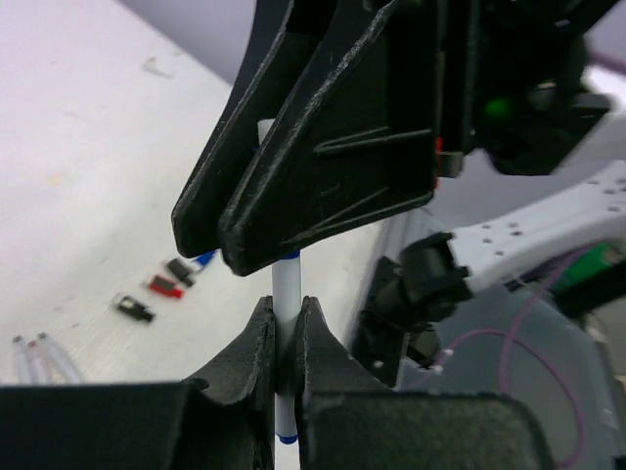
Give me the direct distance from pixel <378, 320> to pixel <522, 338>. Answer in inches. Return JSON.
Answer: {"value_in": 14.0}
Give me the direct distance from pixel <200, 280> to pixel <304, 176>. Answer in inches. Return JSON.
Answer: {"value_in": 14.0}
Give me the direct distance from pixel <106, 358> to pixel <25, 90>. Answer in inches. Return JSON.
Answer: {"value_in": 13.3}
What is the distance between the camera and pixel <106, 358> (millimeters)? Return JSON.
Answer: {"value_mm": 333}
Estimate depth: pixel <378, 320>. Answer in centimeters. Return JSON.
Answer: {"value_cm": 49.2}
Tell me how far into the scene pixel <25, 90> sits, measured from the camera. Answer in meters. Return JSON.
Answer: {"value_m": 0.442}
